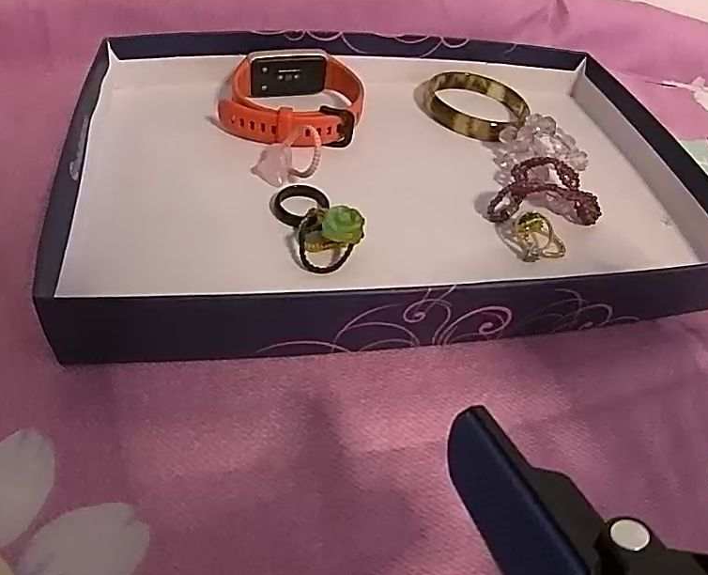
sensor-to-spot at pixel (146, 131) distance (centimetres):
26
the spot at pixel (168, 159) distance to camera (centimetres):
24
depth to the spot at pixel (228, 9) (centimetres):
34
the spot at pixel (397, 238) z-depth (centimetres):
23
the spot at pixel (610, 109) or the spot at pixel (277, 220) farther away:
spot at pixel (610, 109)
the spot at pixel (369, 17) range from camera (centimetres):
37
